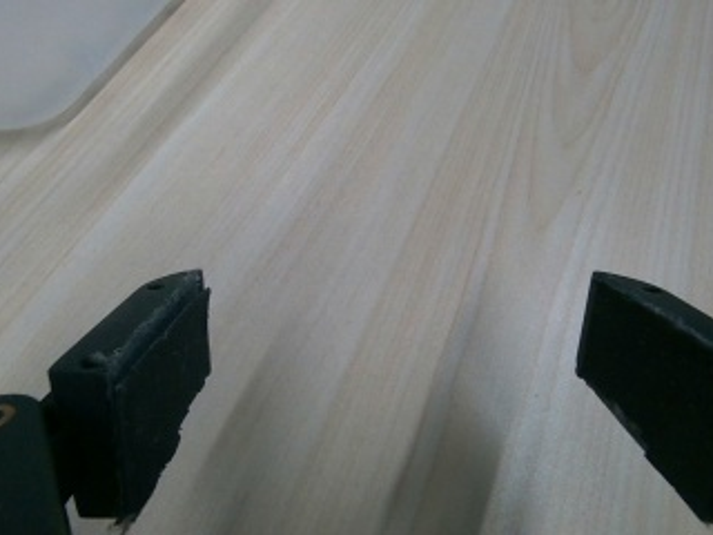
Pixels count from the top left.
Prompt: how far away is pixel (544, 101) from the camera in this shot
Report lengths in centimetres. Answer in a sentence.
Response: From where the picture was taken, pixel (544, 101) is about 18.3 cm away.

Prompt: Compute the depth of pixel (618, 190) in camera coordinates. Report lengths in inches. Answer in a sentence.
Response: From the lens, pixel (618, 190) is about 6.5 in away.

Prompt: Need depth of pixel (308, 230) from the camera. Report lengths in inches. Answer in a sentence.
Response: From the lens, pixel (308, 230) is about 5.7 in away.

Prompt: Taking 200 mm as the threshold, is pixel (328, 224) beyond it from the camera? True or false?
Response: false

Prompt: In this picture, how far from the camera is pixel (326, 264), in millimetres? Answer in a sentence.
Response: Pixel (326, 264) is at a depth of 141 mm.

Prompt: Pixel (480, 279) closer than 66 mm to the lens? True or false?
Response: false

